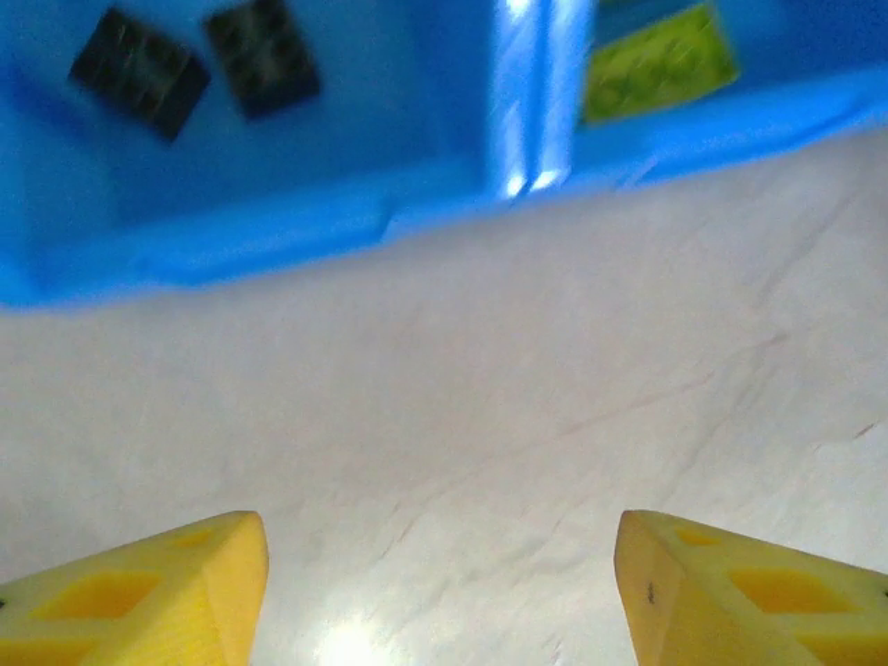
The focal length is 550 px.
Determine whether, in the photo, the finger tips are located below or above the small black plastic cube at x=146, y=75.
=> In the photo, the finger tips are below the small black plastic cube at x=146, y=75.
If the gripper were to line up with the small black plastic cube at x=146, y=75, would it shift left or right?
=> Left, judging by the image.
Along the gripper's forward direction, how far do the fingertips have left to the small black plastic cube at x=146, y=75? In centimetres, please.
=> Still 13.6 cm.
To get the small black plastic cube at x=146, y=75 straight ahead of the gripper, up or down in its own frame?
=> Move up.
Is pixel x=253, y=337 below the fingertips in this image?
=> No.
